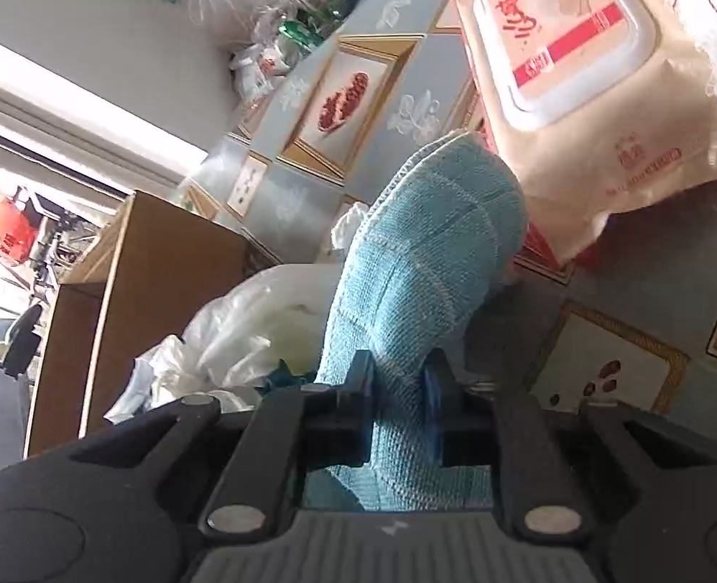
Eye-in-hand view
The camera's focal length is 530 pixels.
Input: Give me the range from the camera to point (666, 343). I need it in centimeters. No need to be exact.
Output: About 18cm
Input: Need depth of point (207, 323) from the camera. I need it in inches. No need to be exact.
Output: About 13in
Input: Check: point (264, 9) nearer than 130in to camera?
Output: Yes
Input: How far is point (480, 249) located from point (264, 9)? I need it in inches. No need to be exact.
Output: About 71in
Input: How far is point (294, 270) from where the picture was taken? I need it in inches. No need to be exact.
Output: About 12in
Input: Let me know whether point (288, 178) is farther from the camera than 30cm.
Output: Yes
